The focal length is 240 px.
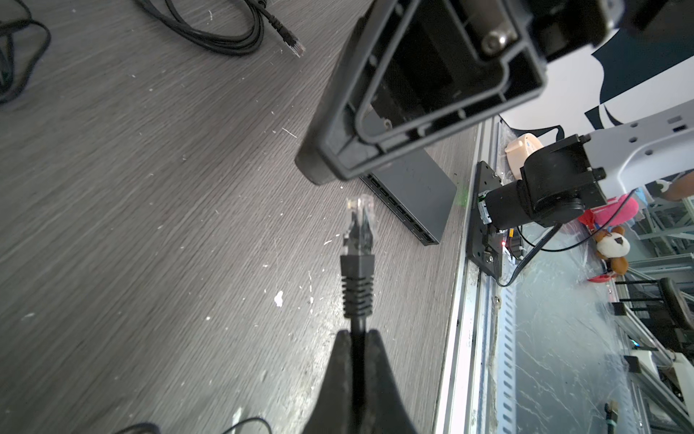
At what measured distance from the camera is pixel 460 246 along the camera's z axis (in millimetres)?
353

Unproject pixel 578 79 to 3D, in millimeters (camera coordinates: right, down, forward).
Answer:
(462, -248, 501)

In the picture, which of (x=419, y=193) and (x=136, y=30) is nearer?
(x=136, y=30)

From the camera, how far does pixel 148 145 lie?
183mm

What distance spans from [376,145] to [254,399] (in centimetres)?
18.7

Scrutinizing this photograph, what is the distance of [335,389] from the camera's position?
0.065 meters

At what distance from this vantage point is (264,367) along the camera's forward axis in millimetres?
179

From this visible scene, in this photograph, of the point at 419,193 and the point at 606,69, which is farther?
the point at 606,69

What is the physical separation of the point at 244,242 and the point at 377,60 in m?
0.171

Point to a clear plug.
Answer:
(360, 222)

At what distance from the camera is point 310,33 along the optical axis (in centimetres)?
32.3

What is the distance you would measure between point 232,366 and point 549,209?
37.8 centimetres

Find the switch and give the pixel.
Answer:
(413, 184)

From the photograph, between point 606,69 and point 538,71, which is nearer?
point 538,71

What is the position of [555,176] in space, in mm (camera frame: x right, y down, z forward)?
(245, -36, 297)

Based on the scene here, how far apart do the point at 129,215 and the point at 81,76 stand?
0.340ft

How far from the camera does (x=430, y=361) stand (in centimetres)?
26.2

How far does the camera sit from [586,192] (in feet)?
0.929

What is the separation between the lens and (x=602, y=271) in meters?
0.644
